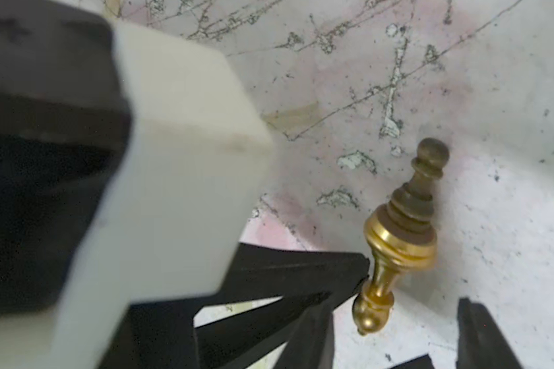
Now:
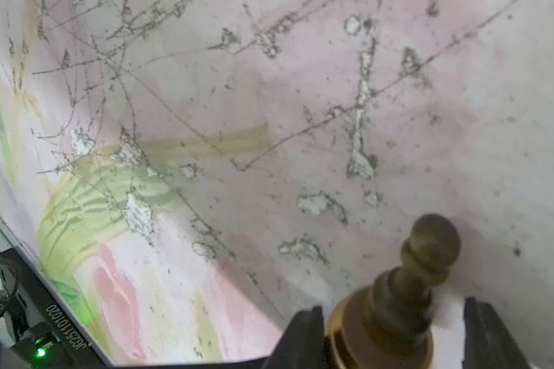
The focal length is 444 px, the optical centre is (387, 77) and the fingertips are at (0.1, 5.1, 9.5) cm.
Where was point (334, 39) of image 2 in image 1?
[378, 39]
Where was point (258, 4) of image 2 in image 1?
[321, 15]
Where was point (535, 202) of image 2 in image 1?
[508, 143]
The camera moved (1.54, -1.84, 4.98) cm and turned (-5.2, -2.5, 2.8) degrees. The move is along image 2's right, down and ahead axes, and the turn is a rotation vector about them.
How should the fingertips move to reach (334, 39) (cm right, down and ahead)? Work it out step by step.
In image 1: (378, 39)
Lens distortion: small
With the camera's turn undone = (378, 39) rotated by (5.2, 2.5, -2.8) degrees = (395, -2)
Disparity in x = 395 − 334 = 61 px
Pixels from centre = 395 − 387 = 8 px
Depth = (focal length × move right − pixels from centre × move ahead) / disparity = (444 × 1.54 − 8 × 4.98) / 61 = (683.76 − 39.84) / 61 = 643.92 / 61 = 10.6 cm
Right of the camera = (x − centre x) × depth / focal length = (334 − 387) × 10.6 / 444 = -1.3 cm
Down from the camera = (y − centre y) × depth / focal length = (39 − 77) × 10.6 / 444 = -0.9 cm
Offset = (right, down, depth) − fingertips = (-1.3, -0.9, 10.6) − (0.1, 5.1, 9.5) = (-1.4, -6.0, 1.1) cm
Between the fingers? no
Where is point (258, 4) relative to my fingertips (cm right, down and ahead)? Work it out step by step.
In image 1: (321, 15)
Lens distortion: small
With the camera's turn undone = (321, 15) rotated by (5.2, 2.5, -2.8) degrees = (336, -23)
Disparity in x = 336 − 258 = 78 px
Pixels from centre = 336 − 387 = -51 px
Depth = (focal length × move right − pixels from centre × move ahead) / disparity = (444 × 1.54 − (-51) × 4.98) / 78 = (683.76 − (-253.98)) / 78 = 937.74 / 78 = 12.0 cm
Right of the camera ≈ -3.5 cm
Down from the camera ≈ -1.8 cm
Offset = (right, down, depth) − fingertips = (-3.5, -1.8, 12.0) − (0.1, 5.1, 9.5) = (-3.6, -6.9, 2.5) cm
Between the fingers? no
